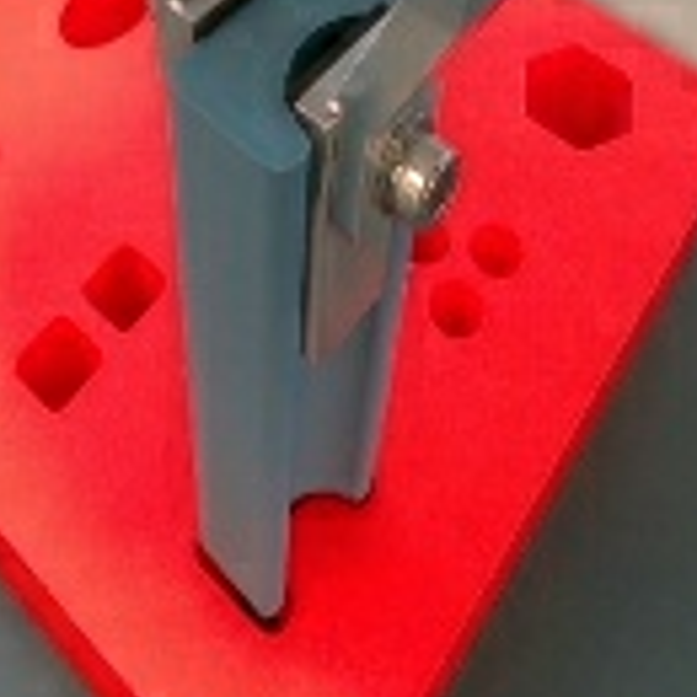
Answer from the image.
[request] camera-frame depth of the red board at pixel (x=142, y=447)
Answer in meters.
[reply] 0.20
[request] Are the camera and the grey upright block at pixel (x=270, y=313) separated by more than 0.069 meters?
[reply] Yes.
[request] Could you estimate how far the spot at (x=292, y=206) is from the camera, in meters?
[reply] 0.12
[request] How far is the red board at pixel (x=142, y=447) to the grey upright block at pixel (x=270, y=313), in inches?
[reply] 3
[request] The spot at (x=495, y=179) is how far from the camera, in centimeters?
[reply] 25
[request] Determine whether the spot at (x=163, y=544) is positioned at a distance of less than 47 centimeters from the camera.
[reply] Yes.
